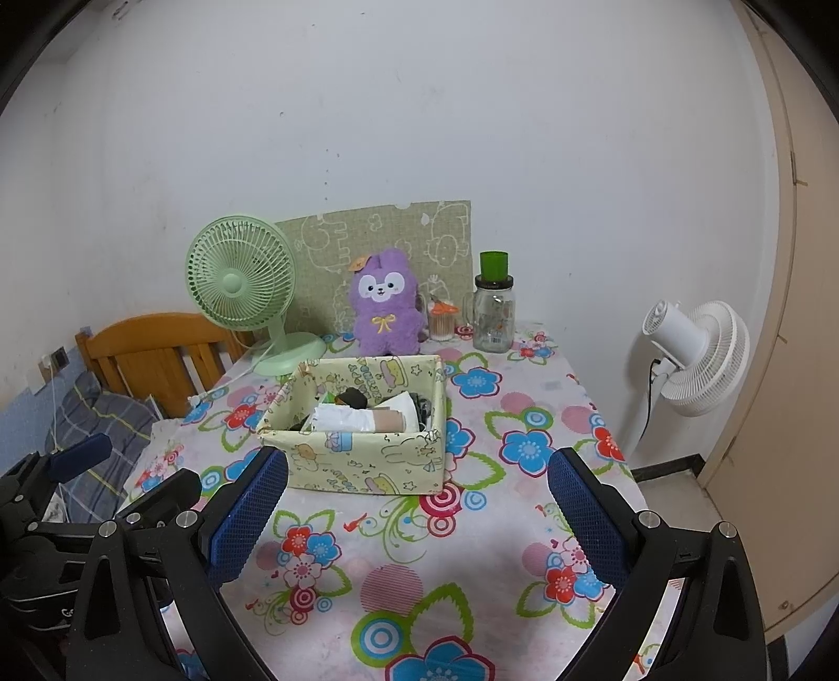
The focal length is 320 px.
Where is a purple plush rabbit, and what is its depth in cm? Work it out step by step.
Position in the image: (385, 304)
Edge pixels: (352, 308), (416, 299)
Span in pixels = √((416 - 352)² + (308 - 299)²) = 65 px
Actual span ≈ 12.7 cm
Depth = focal length · actual span / span in pixels = 320 · 12.7 / 65 = 62.5 cm
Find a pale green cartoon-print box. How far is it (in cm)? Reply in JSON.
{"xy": [362, 461], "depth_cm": 30.8}
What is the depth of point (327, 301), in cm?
72.4
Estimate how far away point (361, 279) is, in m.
0.62
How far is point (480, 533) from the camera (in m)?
0.29
